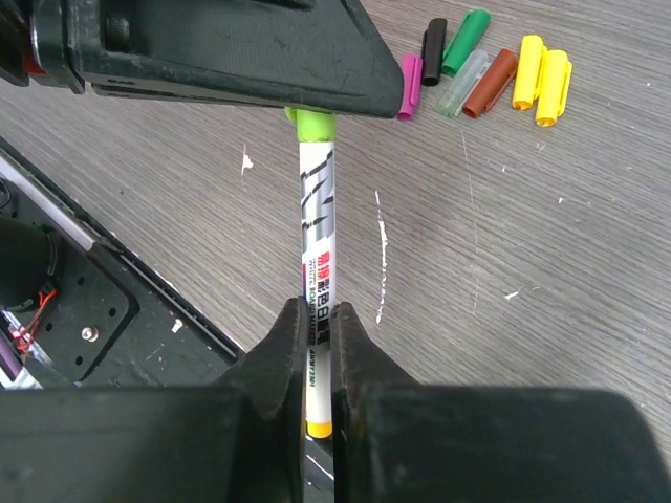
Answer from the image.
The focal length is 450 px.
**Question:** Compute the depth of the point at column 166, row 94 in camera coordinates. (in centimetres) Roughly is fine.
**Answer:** around 12 centimetres

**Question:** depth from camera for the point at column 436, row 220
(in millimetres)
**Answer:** around 260 millimetres

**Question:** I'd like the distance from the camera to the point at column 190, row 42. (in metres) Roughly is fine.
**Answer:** around 0.09 metres

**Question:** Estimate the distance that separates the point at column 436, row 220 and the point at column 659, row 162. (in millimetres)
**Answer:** around 115 millimetres

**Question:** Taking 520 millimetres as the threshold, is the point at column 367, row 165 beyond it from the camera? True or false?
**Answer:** false

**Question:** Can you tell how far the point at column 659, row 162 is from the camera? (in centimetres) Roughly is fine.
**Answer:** around 23 centimetres

